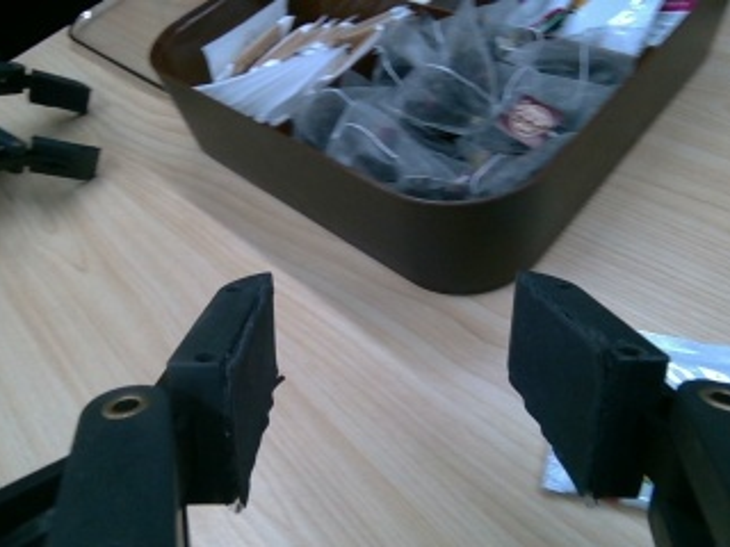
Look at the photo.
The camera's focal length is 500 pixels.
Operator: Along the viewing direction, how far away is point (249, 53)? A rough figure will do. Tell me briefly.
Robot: The range from the camera to point (249, 53) is 31 centimeters.
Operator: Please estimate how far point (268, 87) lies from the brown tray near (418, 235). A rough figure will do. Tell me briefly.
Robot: The Euclidean distance from point (268, 87) to the brown tray near (418, 235) measures 12 centimeters.
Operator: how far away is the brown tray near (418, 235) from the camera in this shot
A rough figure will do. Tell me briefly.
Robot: Looking through the camera, the brown tray near (418, 235) is about 20 centimeters away.
